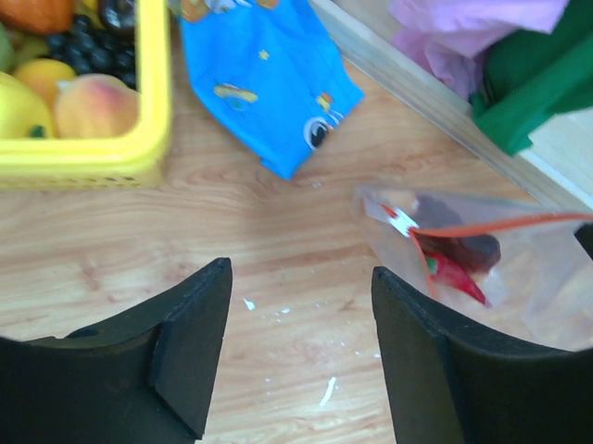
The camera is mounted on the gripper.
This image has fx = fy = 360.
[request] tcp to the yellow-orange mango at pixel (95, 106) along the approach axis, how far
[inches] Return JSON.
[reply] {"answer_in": 6.4}
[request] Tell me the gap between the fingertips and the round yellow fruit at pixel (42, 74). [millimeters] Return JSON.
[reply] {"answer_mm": 333}
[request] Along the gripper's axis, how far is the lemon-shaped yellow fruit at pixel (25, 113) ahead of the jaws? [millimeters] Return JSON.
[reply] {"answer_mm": 141}
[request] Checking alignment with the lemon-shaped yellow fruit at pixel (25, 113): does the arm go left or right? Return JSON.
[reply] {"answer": "left"}
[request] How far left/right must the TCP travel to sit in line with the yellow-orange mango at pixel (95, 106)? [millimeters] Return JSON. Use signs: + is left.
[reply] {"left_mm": 163}
